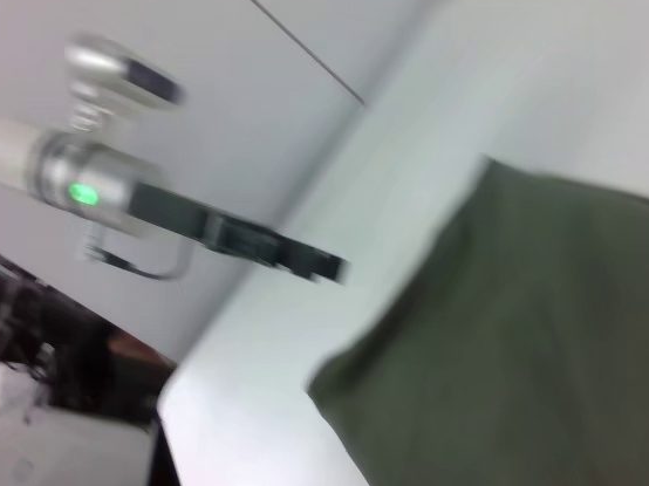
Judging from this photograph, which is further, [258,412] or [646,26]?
[258,412]

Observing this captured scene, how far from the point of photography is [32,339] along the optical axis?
1.822m

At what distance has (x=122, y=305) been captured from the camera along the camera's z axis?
0.851 metres

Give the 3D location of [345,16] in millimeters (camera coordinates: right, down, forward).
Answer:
(25, -270, 852)

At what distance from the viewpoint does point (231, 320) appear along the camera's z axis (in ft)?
2.773

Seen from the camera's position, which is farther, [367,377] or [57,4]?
[57,4]

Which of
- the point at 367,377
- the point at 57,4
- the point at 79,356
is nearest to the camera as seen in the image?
the point at 367,377

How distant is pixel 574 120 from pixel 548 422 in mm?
257

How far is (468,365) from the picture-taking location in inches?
17.70

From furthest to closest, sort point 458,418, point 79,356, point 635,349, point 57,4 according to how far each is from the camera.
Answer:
point 79,356 > point 57,4 > point 458,418 > point 635,349

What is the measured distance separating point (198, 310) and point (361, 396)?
1.325ft

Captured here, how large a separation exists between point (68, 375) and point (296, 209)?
1251 mm

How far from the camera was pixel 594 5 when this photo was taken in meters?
0.616

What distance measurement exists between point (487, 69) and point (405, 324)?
31.3 centimetres

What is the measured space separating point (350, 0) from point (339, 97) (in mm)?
113

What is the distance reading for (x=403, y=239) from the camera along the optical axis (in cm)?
63.9

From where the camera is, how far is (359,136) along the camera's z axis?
0.884 m

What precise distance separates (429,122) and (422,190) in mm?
111

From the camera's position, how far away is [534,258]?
46.5 cm

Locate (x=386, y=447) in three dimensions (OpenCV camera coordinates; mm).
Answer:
(40, 134, 465)

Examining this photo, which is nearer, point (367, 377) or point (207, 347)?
point (367, 377)

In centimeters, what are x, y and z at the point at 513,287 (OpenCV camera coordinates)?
(12.4, 2.9, 46.3)

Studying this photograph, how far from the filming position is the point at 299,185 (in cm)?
88.0
